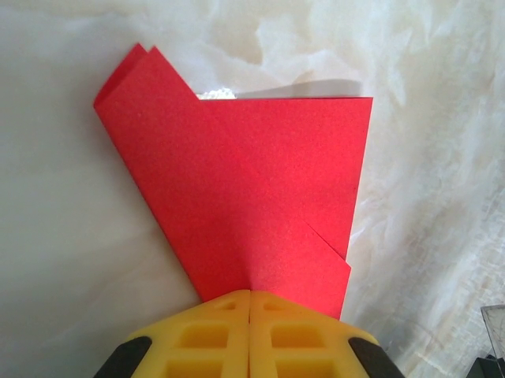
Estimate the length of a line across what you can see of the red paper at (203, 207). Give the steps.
True span ≈ 2.7 cm
Edge pixels: (167, 236), (254, 168)
Span in pixels = √((254 − 167)² + (236 − 168)²) = 110 px
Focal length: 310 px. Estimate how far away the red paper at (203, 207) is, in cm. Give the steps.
Depth = focal length × true span / span in pixels = 310 × 2.7 / 110 = 7.6 cm
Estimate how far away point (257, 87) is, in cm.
7.5
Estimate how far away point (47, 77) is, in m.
0.05
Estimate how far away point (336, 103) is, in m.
0.09
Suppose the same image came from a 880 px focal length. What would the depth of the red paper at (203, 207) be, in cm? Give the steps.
Depth = focal length × true span / span in pixels = 880 × 2.7 / 110 = 21.6 cm
